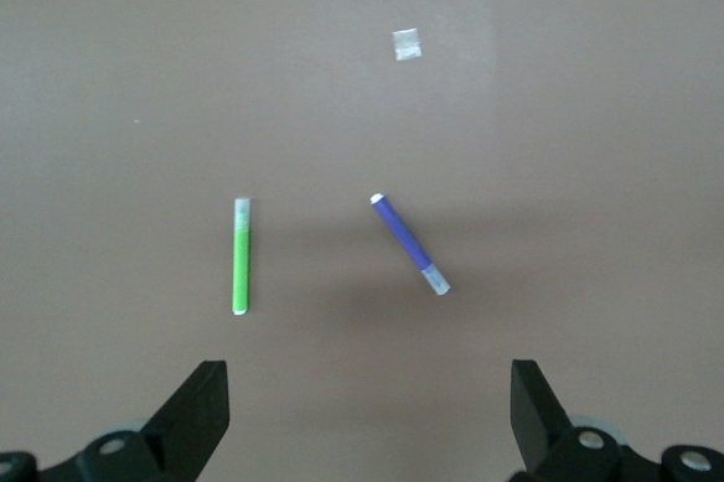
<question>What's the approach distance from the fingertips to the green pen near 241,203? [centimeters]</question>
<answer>It's 36.7 cm.</answer>
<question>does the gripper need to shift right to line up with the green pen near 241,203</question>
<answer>No.</answer>
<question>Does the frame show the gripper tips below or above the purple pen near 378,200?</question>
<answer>The gripper tips appear below the purple pen near 378,200 in the frame.</answer>
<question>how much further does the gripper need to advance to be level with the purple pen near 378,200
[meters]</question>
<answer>0.359 m or so.</answer>
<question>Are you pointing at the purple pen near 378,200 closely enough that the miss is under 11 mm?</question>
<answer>No.</answer>
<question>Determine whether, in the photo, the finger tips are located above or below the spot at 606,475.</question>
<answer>In the photo, the finger tips are above the spot at 606,475.</answer>
